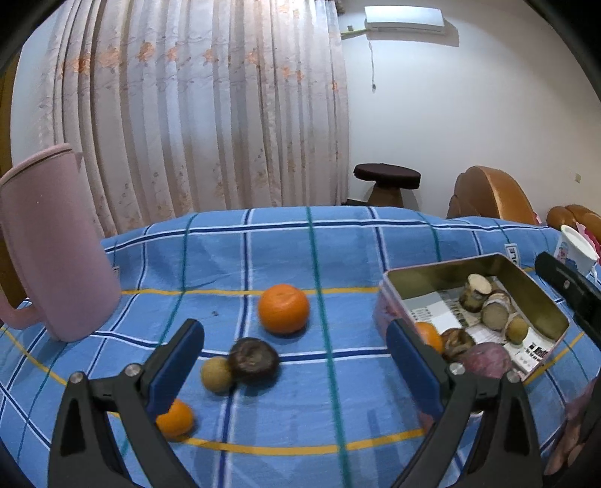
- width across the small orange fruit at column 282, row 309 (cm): 4
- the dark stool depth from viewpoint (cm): 169
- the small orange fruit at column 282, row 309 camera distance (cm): 19
